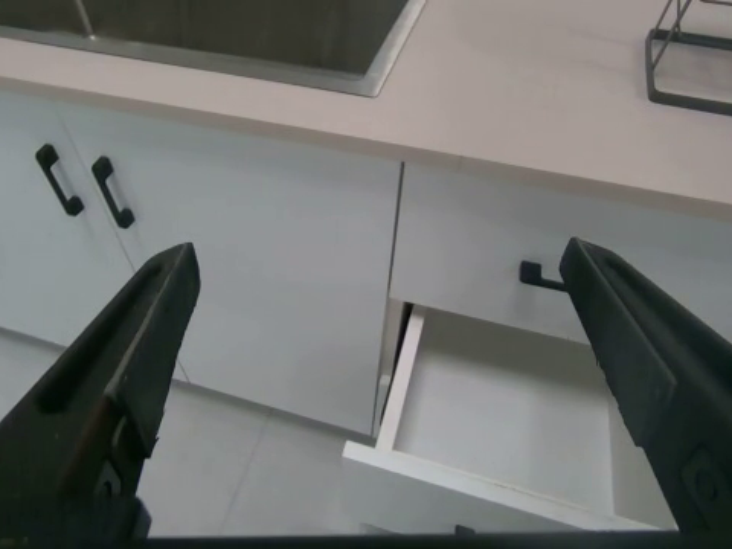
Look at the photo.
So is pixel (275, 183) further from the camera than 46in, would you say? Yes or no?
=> no
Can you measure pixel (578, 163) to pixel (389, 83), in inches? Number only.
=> 7.5
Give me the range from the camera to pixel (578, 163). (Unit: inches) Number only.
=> 16.2
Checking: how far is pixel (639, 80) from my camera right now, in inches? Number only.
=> 19.5
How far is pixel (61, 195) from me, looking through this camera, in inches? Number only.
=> 23.1
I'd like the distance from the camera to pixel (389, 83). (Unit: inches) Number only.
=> 19.0
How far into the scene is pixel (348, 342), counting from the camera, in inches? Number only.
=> 26.8
